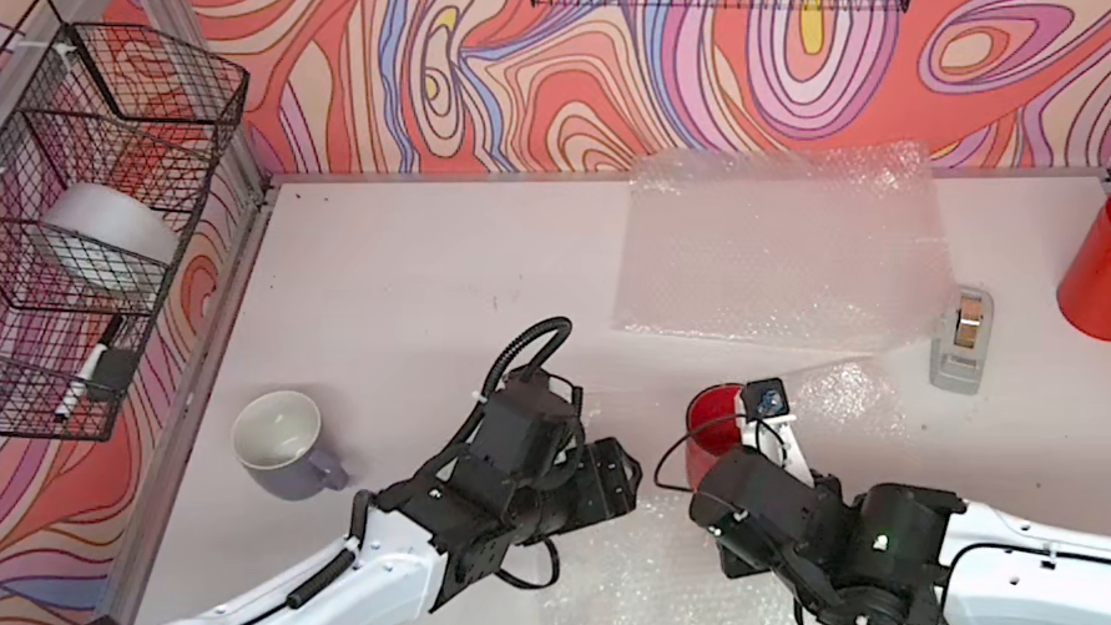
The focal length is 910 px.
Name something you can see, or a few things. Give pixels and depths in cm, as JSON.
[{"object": "flat bubble wrap sheet stack", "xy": [847, 237], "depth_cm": 114.7}, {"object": "lavender ceramic mug", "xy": [287, 462], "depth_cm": 87.3}]
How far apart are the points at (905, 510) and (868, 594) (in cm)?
5.5
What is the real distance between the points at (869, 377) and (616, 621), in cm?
37.2
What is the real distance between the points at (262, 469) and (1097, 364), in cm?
90.1
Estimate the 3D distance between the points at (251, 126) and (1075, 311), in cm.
106.0
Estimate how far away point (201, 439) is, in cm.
98.3
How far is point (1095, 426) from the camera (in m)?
0.999
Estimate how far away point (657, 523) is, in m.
0.925
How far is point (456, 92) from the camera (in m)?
1.165
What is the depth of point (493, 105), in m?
1.175
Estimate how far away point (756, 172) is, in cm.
122.6
